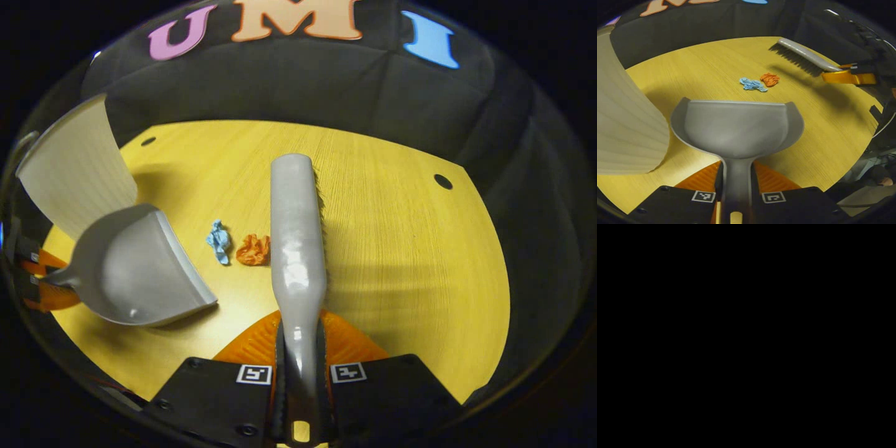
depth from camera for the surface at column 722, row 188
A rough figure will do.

roughly 95 mm

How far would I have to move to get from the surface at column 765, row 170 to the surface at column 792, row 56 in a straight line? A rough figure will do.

roughly 305 mm

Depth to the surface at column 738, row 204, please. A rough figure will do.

roughly 85 mm

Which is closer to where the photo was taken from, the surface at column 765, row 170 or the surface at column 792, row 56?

the surface at column 765, row 170

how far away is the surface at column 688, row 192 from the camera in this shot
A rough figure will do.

roughly 65 mm

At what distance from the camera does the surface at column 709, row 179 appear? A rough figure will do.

roughly 91 mm

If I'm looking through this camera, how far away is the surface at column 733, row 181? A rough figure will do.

roughly 107 mm

